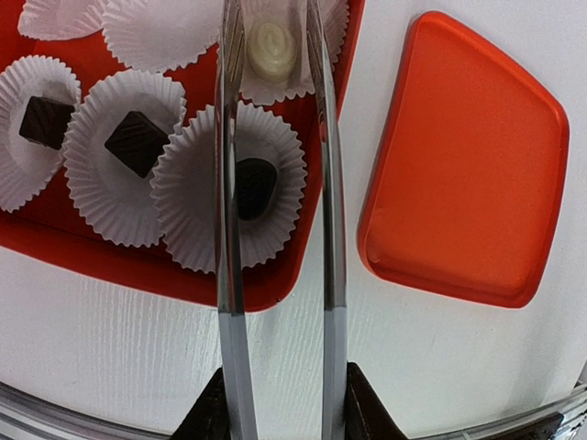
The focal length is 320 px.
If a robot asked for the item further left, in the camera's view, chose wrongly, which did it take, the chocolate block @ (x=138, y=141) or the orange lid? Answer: the orange lid
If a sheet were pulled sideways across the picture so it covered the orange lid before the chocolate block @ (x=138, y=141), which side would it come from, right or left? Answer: right
